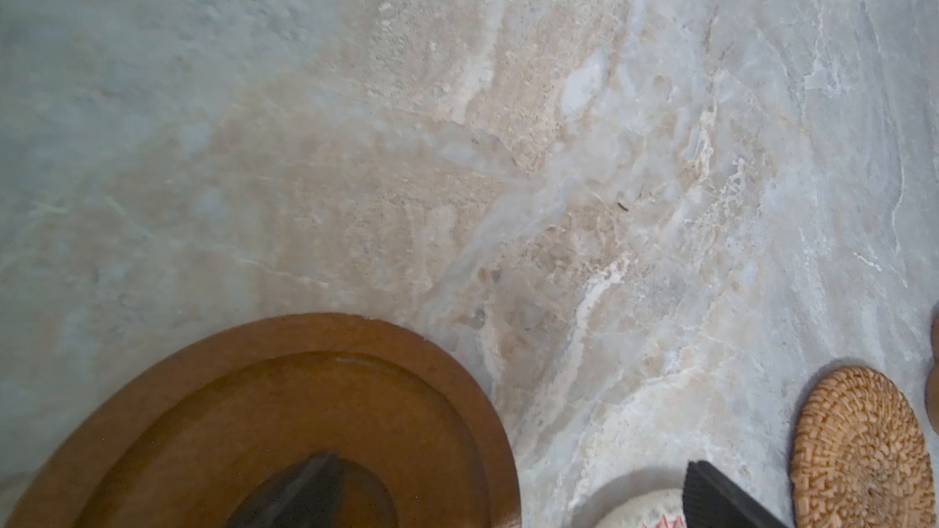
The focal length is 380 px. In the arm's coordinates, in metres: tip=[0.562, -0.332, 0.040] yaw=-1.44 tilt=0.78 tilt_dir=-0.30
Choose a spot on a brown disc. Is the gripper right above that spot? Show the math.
Brown disc: at (286, 387)
Spot straight below the gripper: (486, 455)
Gap right in the image ≈ -0.053 m
Gap up in the image ≈ 0.019 m
Image right, in the arm's axes = (cos(yaw), sin(yaw)) = (cos(-1.44), sin(-1.44)) = (0.130, -0.991)
Image up, in the arm's axes = (-sin(yaw), cos(yaw)) = (0.991, 0.130)
Move = gap right × image right + gap up × image up = -0.053 × (0.130, -0.991) + 0.019 × (0.991, 0.130) = (0.012, 0.055) m
New position = tip + move = (0.562, -0.332) + (0.012, 0.055) = (0.574, -0.277) m
Distance to move = √(0.012² + 0.055²) = 0.056 m
Lined up (within 0.02 m)? 0.056 ≥ 0.02, so no
